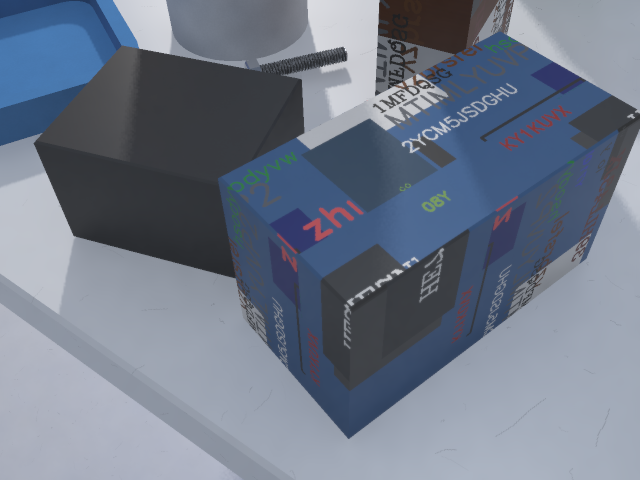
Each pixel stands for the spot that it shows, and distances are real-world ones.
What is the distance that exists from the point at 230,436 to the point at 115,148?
0.351ft

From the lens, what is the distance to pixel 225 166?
0.240m

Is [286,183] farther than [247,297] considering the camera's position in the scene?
No

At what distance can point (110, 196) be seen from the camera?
0.260 meters

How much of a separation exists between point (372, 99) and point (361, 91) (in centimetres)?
12.5

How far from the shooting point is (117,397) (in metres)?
1.294

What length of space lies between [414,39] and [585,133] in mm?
110

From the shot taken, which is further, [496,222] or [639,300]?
[639,300]

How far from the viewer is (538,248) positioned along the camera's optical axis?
23.4 centimetres

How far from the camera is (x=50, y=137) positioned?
0.252 metres

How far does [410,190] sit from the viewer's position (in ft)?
0.660

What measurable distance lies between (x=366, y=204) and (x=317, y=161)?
2.3cm

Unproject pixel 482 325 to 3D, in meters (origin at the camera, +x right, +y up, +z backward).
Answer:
(0.056, -0.030, -0.245)

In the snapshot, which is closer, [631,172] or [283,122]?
[283,122]

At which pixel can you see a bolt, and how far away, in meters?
[301,62], 0.352 meters

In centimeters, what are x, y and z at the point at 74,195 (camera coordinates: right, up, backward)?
(-9.3, 1.7, -26.8)

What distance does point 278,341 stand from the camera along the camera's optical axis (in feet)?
0.783

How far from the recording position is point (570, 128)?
217mm
